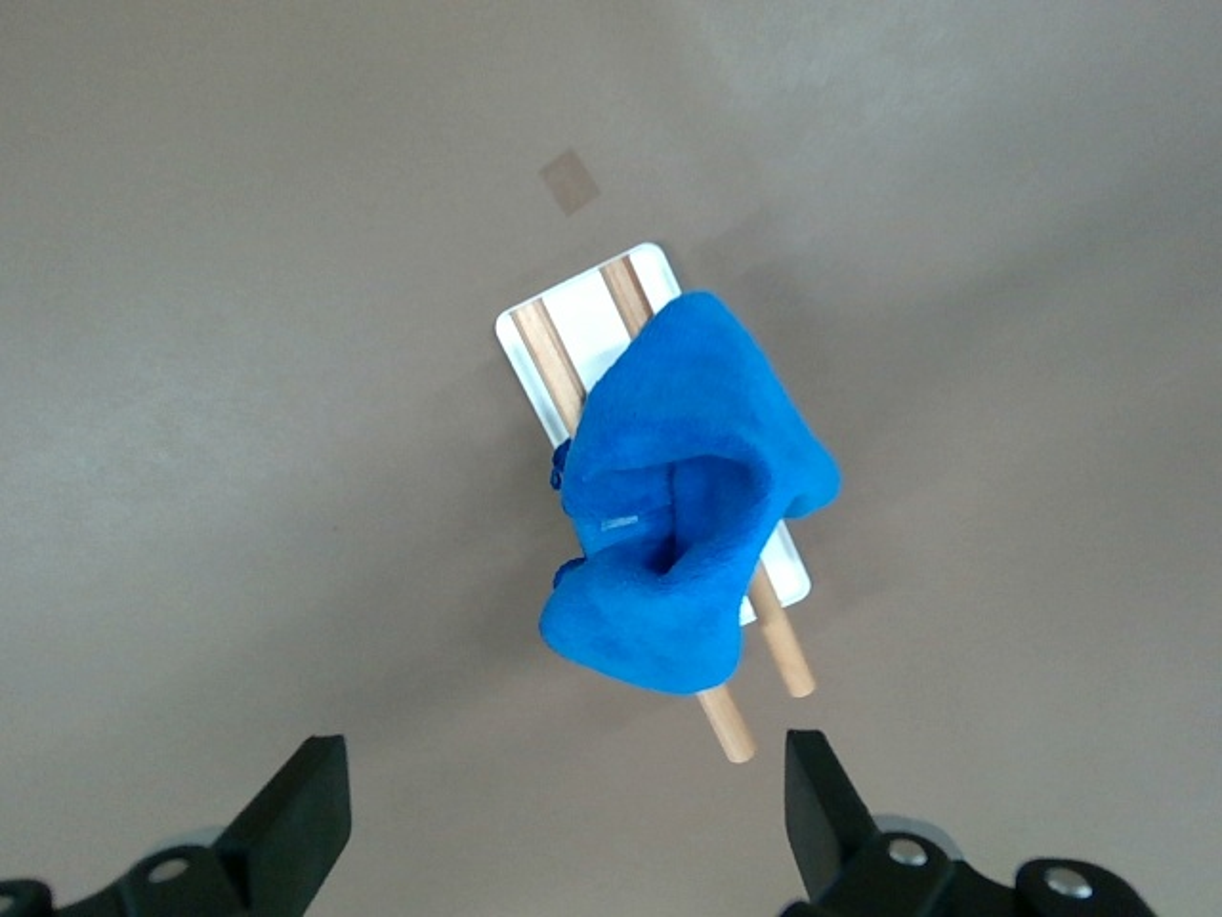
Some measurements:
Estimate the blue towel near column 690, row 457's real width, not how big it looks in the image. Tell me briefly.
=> Close to 82 millimeters.
